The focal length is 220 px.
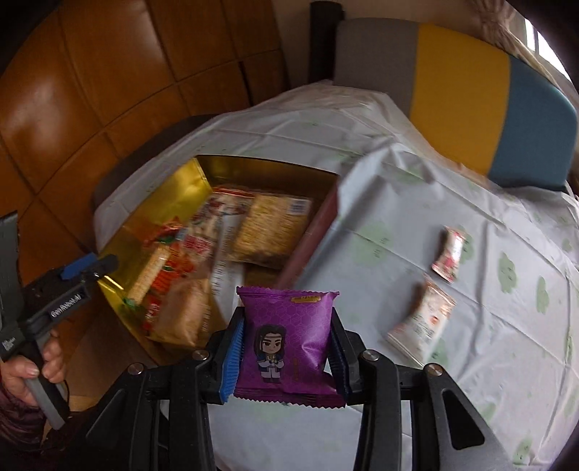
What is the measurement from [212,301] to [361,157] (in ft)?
1.070

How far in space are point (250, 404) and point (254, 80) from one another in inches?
54.79

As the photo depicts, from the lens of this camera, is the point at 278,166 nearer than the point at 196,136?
Yes

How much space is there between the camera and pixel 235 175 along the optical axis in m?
0.351

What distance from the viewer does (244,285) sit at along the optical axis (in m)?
0.234

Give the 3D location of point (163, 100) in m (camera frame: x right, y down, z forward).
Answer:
(-0.529, -0.666, 0.698)

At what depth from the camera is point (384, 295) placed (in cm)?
21.1

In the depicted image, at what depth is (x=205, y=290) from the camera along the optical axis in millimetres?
218

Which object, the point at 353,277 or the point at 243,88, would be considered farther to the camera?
the point at 243,88

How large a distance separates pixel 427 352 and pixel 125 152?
3.570 ft

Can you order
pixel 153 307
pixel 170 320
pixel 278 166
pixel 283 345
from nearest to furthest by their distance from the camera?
pixel 283 345
pixel 170 320
pixel 153 307
pixel 278 166

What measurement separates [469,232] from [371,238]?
6.33 inches

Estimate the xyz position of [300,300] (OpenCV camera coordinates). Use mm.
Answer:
(8, 23, 107)

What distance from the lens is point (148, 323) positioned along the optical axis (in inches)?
8.62

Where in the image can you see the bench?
(489,362)

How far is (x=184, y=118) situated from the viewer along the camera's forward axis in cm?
75.0

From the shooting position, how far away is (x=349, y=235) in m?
0.257

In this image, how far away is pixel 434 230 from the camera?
9.65 inches

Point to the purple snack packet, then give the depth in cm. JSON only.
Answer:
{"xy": [288, 341], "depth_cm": 9.5}
